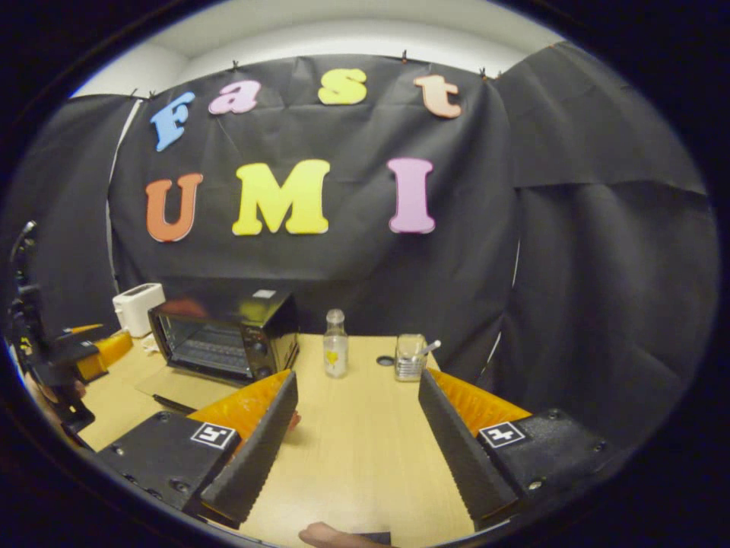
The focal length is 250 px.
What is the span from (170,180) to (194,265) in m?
0.433

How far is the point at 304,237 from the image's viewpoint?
830mm

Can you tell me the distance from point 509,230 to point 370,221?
0.538 m

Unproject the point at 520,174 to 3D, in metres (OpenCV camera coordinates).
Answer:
(0.605, -0.436, 0.729)

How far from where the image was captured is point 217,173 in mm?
744

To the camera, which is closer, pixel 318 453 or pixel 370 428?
pixel 318 453

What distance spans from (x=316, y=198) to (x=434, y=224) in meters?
0.431

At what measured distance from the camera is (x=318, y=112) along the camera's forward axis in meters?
0.726

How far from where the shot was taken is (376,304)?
2.938 feet

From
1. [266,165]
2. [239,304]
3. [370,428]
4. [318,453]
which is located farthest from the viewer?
[266,165]

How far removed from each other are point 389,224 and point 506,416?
79.8 cm

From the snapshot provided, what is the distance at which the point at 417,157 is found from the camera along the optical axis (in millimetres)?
784

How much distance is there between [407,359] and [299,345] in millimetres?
362

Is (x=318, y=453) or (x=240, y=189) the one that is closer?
(x=318, y=453)

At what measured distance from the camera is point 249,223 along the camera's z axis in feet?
2.635

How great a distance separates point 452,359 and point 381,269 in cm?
54.5

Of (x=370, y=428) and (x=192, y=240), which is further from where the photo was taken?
(x=192, y=240)

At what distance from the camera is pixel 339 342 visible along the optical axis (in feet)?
1.855

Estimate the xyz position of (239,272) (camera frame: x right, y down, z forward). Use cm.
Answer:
(-47.4, -0.7, 83.5)

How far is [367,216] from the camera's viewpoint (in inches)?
32.43

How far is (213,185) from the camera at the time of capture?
2.462 feet

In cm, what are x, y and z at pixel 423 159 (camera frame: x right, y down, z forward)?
(21.6, -47.3, 78.4)

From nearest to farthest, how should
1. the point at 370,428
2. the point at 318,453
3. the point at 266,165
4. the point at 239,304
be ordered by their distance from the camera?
the point at 318,453 → the point at 370,428 → the point at 239,304 → the point at 266,165
